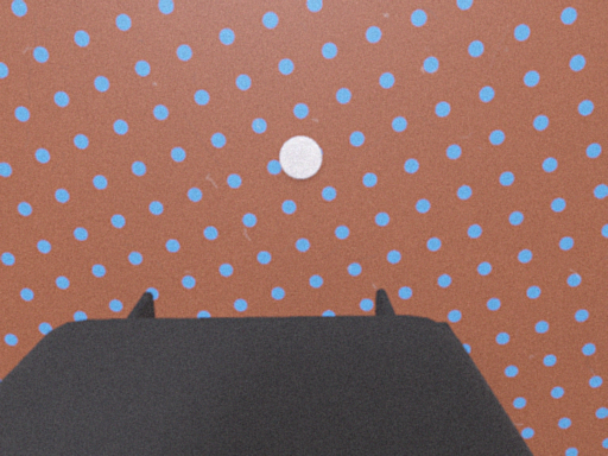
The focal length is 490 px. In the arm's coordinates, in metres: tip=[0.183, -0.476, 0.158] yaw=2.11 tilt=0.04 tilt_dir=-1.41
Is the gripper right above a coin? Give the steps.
Coin: pixel (301, 157)
Spot straight below the gripper: (283, 221)
Gap right in the image ~ 0.010 m
Gap up in the image ~ 0.036 m
Image right, in the arm's axes = (cos(yaw), sin(yaw)) = (cos(2.11), sin(2.11)) = (-0.513, 0.858)
Image up, in the arm's axes = (-sin(yaw), cos(yaw)) = (-0.858, -0.513)
Move = gap right * image right + gap up * image up = 0.010 * (-0.513, 0.858) + 0.036 * (-0.858, -0.513) = (-0.036, -0.010) m
Target = tip + move = (0.183, -0.476) + (-0.036, -0.010) = (0.147, -0.486) m
Distance to move = sqrt((-0.036)**2 + (-0.010)**2) = 0.037 m
Lined up (within 0.02 m)? 0.037 >= 0.02, so no
